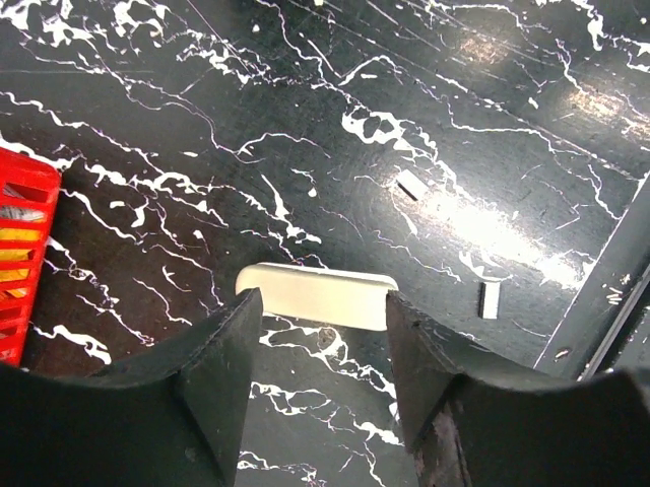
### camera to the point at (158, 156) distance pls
approximately 11.6 in

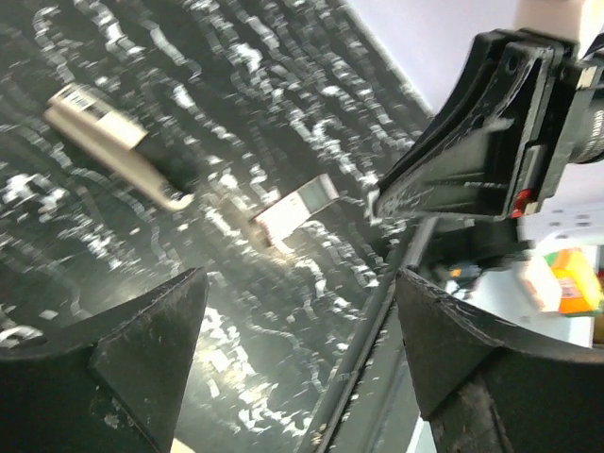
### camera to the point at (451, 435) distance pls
approximately 3.7 in

